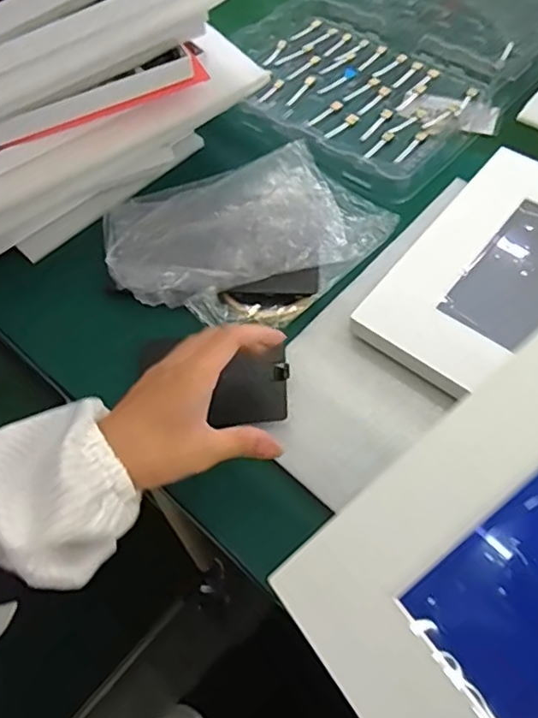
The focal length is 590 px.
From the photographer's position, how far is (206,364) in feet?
1.205

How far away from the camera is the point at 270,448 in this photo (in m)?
0.380

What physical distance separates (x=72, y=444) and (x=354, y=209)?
1.170 feet

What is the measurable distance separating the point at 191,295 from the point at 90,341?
10.0 centimetres

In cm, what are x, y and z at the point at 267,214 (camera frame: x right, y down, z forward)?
(-0.2, -12.4, 49.9)

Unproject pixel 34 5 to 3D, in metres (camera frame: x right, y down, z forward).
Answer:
(-0.167, -0.251, 0.404)

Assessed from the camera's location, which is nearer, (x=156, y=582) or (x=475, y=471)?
(x=475, y=471)

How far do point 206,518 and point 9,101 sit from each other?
1.132 feet

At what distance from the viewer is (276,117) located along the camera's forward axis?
0.635m

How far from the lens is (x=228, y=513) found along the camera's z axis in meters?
0.448

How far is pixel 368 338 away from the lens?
1.557 ft

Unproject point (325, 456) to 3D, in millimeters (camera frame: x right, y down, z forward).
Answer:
(41, 71, 442)

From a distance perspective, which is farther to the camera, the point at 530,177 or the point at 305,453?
the point at 530,177

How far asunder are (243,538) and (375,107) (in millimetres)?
476

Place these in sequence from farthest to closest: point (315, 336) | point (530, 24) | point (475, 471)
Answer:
1. point (530, 24)
2. point (315, 336)
3. point (475, 471)

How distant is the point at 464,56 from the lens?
68.4 cm

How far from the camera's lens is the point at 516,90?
2.082 feet

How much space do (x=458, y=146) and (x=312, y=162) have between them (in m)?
0.155

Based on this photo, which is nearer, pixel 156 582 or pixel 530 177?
pixel 530 177

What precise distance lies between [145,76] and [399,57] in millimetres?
355

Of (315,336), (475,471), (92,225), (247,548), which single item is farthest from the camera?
(92,225)

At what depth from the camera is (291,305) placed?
0.507 meters

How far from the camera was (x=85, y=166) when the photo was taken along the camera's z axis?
0.491 m
